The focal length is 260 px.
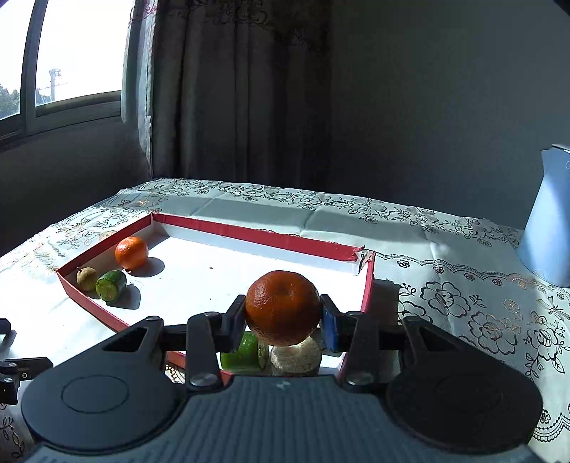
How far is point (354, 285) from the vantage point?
285mm

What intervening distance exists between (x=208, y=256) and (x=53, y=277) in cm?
23.5

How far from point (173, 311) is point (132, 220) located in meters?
0.278

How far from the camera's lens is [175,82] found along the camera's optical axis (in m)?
0.645

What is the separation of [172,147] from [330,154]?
79.7 centimetres

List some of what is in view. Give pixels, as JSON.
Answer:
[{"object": "light blue jug", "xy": [549, 217]}]

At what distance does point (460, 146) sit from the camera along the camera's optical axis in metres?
0.932

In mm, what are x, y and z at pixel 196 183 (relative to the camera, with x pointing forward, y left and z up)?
(648, 217, 136)

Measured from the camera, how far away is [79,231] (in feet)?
1.273

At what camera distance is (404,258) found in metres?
0.348

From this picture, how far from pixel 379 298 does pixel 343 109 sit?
1.129 metres

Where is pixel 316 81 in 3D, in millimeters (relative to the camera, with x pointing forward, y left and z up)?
(1114, -165, 741)

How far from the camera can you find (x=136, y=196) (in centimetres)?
55.2

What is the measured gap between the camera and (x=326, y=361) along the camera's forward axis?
0.197m

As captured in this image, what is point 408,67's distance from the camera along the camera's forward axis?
92.6cm

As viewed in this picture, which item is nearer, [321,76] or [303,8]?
[303,8]

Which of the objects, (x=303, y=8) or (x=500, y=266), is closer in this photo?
(x=500, y=266)

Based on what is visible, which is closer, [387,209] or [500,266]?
[500,266]
